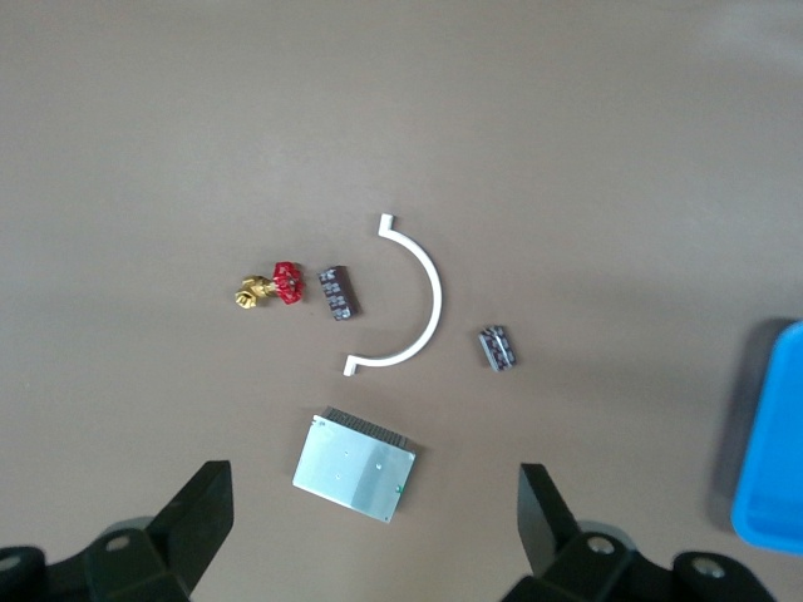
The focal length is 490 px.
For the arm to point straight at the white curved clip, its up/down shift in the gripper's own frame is 12 cm up.
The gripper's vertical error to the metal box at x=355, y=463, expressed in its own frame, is 16 cm down.
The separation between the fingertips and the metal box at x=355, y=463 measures 44 cm.
